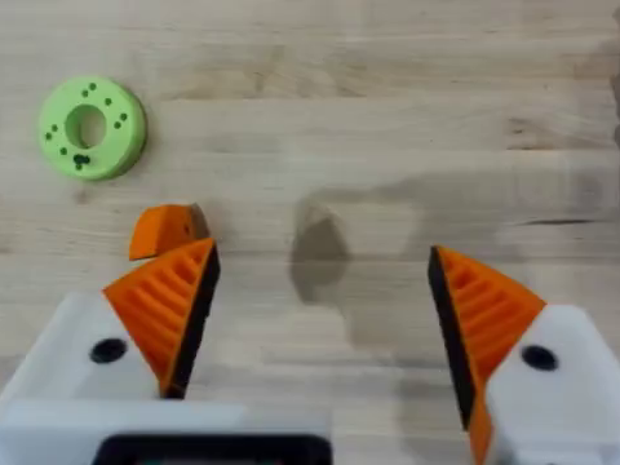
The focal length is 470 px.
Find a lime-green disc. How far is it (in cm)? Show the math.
Pixel: (88, 94)
Opposite edges: (39, 127), (145, 127)
Size in the image = 145 - 39 = 106 px
Physical size ≈ 9.1 cm
Depth = focal length · physical size / size in the image = 470 · 9.1 / 106 = 40.3 cm
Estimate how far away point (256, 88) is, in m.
0.40
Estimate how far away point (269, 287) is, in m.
0.40
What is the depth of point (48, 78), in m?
0.42
